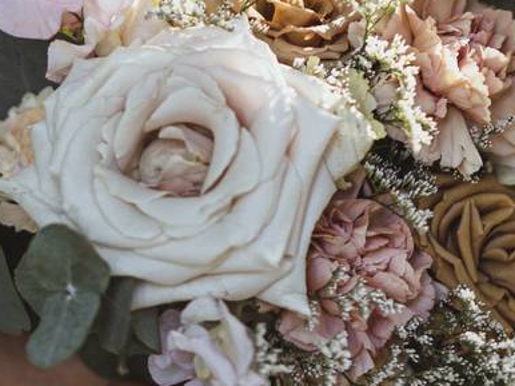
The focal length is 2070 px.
Width of the pink carnation at <356, 271> please. In inches, please. Roughly is fine. It measures about 2 inches.
How far is the cream rose bud at <190, 164> from where the picture was taken? In inches, please. Roughly is fine. About 25 inches.
